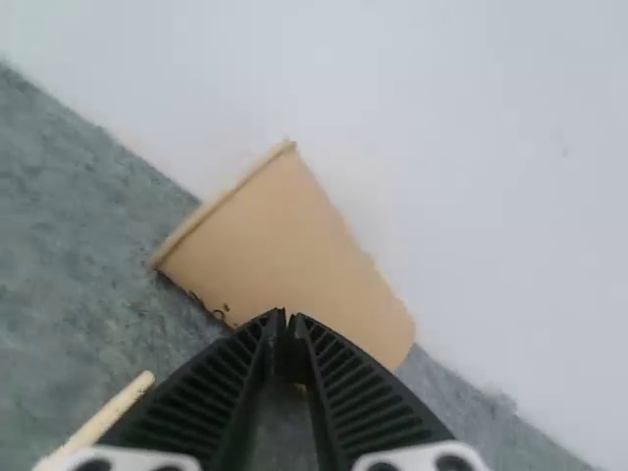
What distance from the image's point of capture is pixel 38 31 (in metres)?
0.198

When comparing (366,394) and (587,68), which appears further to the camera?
(587,68)

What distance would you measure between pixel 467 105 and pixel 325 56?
0.223 feet

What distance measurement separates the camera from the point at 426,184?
22.6cm

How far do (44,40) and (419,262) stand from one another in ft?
0.696

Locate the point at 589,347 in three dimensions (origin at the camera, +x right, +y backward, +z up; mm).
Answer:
(163, -261, -68)

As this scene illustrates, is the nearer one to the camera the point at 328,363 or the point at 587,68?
the point at 328,363

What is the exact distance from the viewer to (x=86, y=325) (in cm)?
14.8

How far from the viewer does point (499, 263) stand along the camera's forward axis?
24.3 centimetres

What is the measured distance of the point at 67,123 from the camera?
7.68 inches

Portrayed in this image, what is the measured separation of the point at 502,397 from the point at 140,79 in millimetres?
255

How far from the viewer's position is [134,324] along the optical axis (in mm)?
157

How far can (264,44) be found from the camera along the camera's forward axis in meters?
0.196

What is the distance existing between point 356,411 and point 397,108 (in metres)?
0.155

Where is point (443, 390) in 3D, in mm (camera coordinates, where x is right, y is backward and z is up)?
(68, -228, -81)

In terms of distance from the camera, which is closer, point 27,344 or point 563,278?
point 27,344

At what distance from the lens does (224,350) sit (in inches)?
4.13

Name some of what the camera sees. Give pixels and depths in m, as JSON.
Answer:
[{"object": "white wall", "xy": [442, 118], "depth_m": 0.208}]
